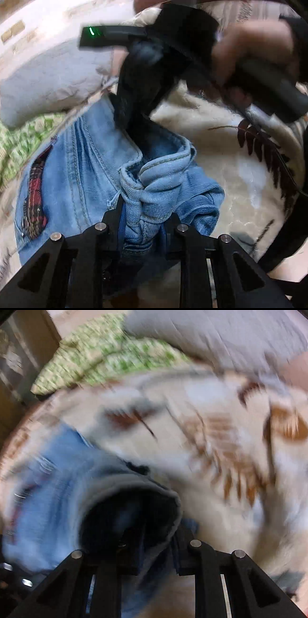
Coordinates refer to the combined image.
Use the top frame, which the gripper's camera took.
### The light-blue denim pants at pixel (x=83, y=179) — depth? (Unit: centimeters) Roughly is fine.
Roughly 12 cm

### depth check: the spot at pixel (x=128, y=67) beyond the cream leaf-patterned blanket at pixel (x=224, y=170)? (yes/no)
No

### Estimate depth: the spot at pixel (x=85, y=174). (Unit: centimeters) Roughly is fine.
Roughly 12 cm

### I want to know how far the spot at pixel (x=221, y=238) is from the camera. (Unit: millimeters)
Roughly 65 mm

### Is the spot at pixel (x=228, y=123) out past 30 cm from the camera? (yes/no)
No

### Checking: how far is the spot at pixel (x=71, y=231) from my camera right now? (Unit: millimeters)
Roughly 93 mm

